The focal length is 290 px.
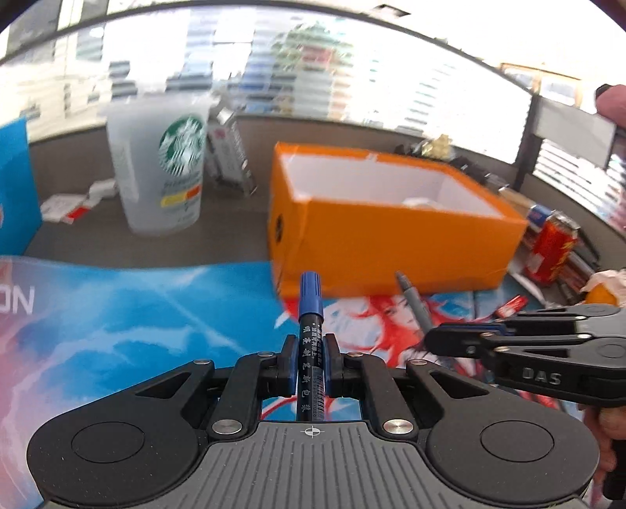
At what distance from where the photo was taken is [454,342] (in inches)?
6.81

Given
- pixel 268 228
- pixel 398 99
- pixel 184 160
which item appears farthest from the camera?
pixel 398 99

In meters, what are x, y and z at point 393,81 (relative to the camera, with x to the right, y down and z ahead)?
(0.150, -0.357, 0.454)

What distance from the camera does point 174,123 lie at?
266mm

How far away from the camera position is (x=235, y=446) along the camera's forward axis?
0.174 ft

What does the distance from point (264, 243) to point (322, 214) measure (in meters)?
0.15

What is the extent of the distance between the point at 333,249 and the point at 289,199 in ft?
0.18

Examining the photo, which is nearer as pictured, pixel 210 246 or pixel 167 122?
pixel 167 122

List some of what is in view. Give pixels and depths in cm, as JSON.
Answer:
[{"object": "black marker", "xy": [309, 352], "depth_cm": 12.7}, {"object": "red can", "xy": [552, 247], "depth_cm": 34.0}, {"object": "small tilted carton", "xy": [231, 153], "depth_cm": 39.3}]

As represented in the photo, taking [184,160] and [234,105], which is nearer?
[184,160]

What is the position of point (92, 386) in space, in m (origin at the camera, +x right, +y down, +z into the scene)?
(-0.172, 0.090, 0.165)

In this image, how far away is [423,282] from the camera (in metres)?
0.29

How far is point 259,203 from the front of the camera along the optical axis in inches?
17.69

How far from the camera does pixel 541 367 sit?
0.345ft

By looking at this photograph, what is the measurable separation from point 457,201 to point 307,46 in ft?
1.19

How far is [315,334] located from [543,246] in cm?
42.7

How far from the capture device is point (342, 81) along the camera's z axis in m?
0.44

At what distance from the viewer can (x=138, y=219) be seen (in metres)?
0.33
